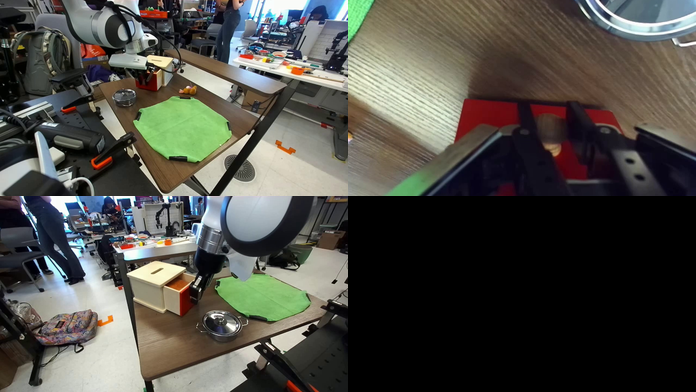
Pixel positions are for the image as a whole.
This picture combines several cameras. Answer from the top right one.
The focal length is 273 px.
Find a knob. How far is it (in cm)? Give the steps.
Position in the image: (552, 128)
Opposite edges: (549, 114), (555, 155)
Size in the image = √((555 - 549)² + (155 - 114)²) = 41 px
True size ≈ 2.5 cm
Distance from the camera = focal length · true size / size in the image = 273 · 2.5 / 41 = 16.6 cm
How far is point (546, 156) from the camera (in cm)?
10.0
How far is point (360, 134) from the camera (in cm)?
24.9
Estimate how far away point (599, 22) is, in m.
0.15
